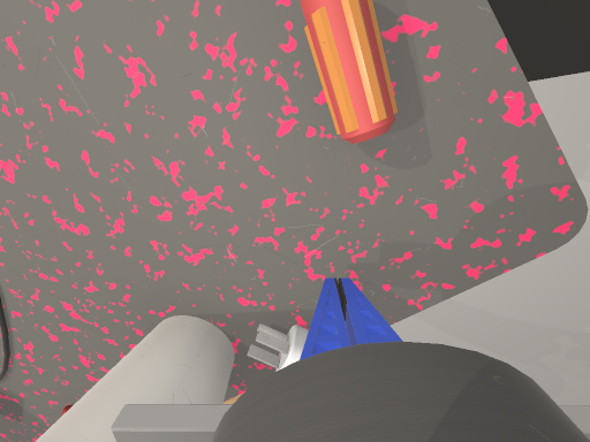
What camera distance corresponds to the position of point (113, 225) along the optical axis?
0.143 meters

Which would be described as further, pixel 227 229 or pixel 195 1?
pixel 227 229

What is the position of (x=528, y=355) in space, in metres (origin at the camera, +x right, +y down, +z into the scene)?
(1.154, 0.664, 1.255)

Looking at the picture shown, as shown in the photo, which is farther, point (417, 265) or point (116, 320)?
point (116, 320)

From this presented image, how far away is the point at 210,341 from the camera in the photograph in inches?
5.98

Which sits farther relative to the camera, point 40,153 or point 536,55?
point 536,55

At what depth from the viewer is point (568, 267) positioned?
1061 millimetres

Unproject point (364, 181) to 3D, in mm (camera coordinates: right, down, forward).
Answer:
(32, -18, 115)

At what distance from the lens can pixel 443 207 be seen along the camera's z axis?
0.379 feet

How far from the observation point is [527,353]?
49.36 inches

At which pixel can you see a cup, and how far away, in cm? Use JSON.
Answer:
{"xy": [152, 376], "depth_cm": 12.0}

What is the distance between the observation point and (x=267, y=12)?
96 mm

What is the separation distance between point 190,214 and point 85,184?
5.9cm

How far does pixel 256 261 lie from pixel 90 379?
189 mm

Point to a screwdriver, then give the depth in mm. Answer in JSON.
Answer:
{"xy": [350, 66], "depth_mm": 81}

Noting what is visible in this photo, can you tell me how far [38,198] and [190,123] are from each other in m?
0.105

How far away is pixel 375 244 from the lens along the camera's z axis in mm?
127

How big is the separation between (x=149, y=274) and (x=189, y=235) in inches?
1.64

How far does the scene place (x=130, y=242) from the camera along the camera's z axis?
0.146 m
